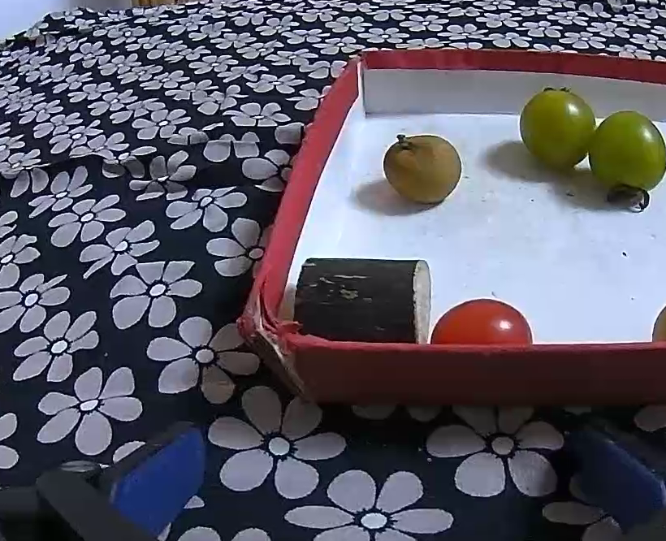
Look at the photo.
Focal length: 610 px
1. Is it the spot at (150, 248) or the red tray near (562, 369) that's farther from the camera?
spot at (150, 248)
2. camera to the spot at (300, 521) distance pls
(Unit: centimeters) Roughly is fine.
14
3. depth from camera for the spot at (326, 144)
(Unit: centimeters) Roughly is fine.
24
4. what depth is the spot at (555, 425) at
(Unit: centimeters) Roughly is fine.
15
